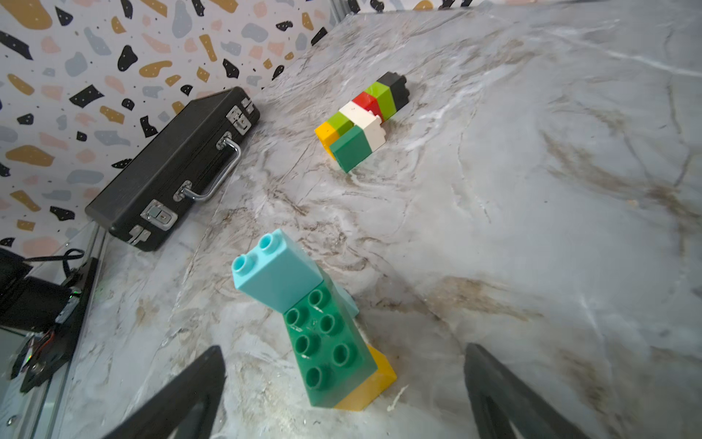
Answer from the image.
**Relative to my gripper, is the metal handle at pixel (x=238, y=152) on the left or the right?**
Left, judging by the image.

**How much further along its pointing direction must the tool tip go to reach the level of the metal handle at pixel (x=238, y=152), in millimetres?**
Still 357mm.

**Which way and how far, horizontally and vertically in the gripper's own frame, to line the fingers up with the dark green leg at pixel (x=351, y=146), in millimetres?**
It's 4mm right and 33mm up.

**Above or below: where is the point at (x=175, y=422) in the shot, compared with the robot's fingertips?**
The point at (x=175, y=422) appears below the robot's fingertips in the shot.

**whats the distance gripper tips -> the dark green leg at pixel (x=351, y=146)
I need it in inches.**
Roughly 8.4in.

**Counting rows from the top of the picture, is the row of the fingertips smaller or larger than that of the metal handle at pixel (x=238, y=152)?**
The row number is larger for the fingertips.

